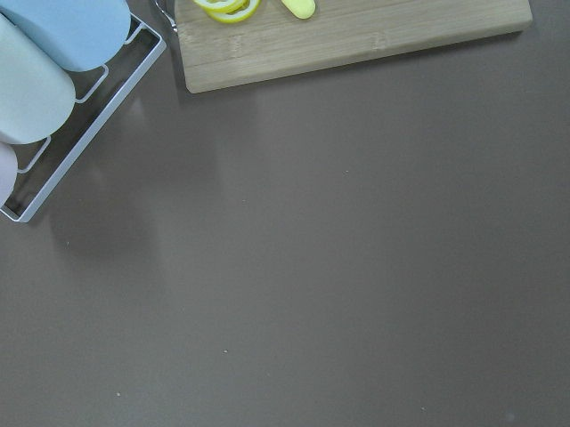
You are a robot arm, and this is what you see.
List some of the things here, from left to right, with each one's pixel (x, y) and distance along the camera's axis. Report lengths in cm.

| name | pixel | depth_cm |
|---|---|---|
| white cup | [8, 159] | 31.4 |
| white cup | [37, 96] | 30.1 |
| grey dish rack | [42, 165] | 40.7 |
| white cup | [77, 35] | 29.9 |
| wooden cutting board | [272, 43] | 38.9 |

